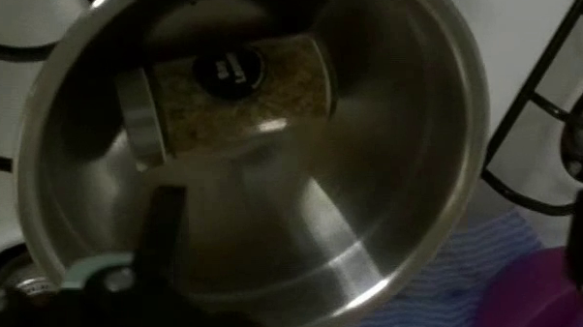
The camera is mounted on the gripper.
<question>how wide would u say the dark label is
Measure in millimetres. Just the number.</question>
<answer>29</answer>
